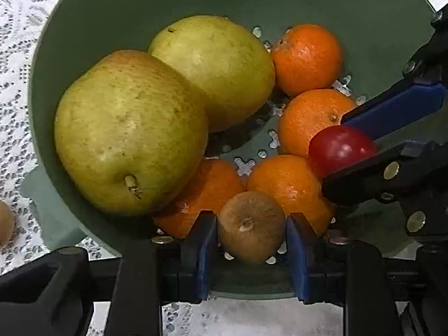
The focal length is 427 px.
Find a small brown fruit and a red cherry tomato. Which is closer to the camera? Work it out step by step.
Small brown fruit: pixel (252, 227), depth ≈ 14.4 cm
Red cherry tomato: pixel (341, 148), depth ≈ 18.1 cm
Comparison: 14.4 < 18.1
Closer to the camera: small brown fruit
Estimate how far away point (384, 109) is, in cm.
17.9
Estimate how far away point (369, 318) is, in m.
0.07
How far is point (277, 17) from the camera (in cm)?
26.6
